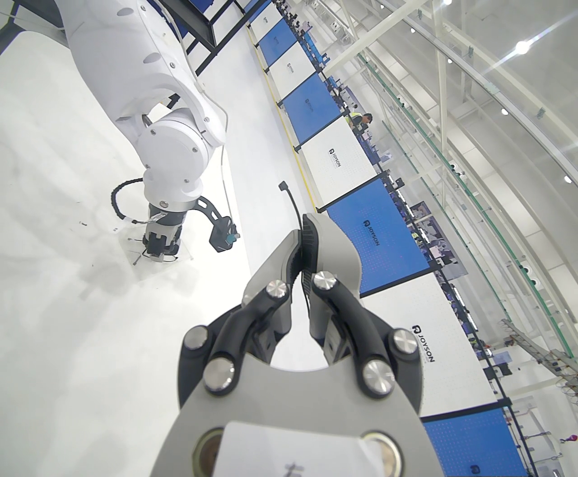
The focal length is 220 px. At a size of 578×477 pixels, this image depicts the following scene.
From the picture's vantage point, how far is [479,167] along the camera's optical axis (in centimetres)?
459.1

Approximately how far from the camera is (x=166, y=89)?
0.771ft

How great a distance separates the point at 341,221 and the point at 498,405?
2717mm

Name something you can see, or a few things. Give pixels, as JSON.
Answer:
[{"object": "thin black plastic zip tie", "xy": [284, 187]}]

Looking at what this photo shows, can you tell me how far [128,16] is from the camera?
0.615 ft

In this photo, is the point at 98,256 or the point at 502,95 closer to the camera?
the point at 98,256

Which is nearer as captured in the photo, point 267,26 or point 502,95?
point 502,95

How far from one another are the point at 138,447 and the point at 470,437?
3.092m

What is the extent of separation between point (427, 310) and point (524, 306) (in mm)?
3174

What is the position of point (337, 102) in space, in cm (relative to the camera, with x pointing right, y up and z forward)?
(82.5, 248.2, 410.9)

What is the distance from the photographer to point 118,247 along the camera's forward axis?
1.259 ft

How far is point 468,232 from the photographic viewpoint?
4526 millimetres

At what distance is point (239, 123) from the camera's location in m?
2.948

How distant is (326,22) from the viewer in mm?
5117

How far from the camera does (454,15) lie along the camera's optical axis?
3614 millimetres

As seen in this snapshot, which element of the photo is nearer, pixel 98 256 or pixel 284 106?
pixel 98 256

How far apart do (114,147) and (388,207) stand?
3201 mm

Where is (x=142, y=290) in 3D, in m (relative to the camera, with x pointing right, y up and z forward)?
(-0.284, -0.110, 0.389)
